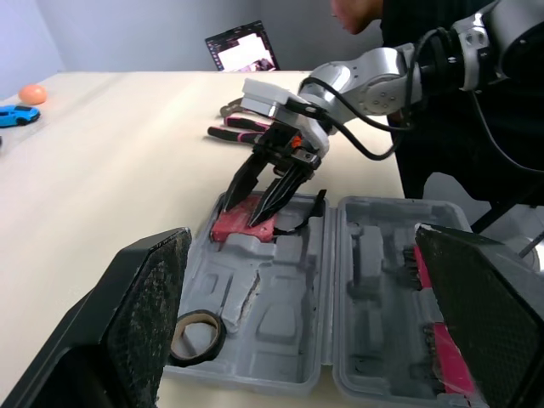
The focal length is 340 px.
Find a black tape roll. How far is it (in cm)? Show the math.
Pixel: (199, 316)
Edge pixels: (192, 364), (206, 310)
Apparent size = √((206 − 192)² + (364 − 310)²) = 56 px
Physical size ≈ 3.5 cm
Depth = focal length × physical size / apparent size = 340 × 3.5 / 56 = 21.2 cm
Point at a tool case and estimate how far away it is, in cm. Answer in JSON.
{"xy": [325, 295], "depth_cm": 24.0}
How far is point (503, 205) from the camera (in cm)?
86.9
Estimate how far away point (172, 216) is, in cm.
33.3
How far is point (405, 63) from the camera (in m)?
0.306
